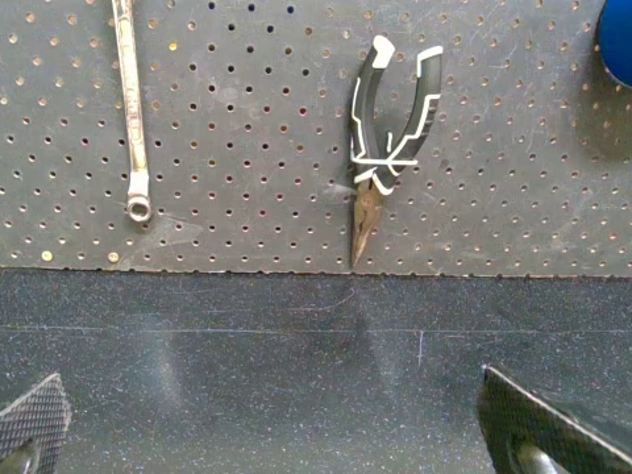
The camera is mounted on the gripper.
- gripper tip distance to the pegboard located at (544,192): 0.339 m.
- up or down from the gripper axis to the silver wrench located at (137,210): Down.
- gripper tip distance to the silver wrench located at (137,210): 0.253 m.
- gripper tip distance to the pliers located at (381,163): 0.220 m.
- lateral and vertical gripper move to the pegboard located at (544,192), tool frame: 0.209 m right, 0.045 m down.
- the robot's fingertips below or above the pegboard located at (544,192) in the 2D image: Below.
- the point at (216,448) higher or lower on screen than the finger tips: Lower.
